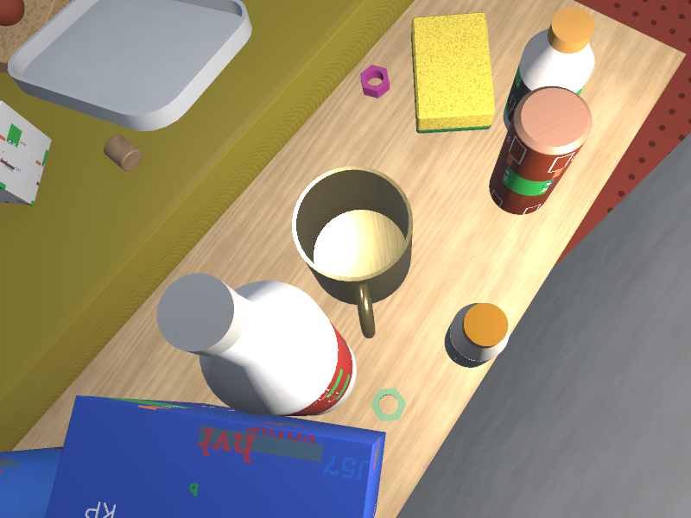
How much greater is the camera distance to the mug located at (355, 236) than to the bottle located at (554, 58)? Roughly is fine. About 0.10 meters
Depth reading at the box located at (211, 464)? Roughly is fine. About 0.30 meters
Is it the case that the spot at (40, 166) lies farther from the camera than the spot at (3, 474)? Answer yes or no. Yes
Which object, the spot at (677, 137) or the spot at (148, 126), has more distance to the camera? The spot at (677, 137)
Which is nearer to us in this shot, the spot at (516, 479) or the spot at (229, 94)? The spot at (516, 479)
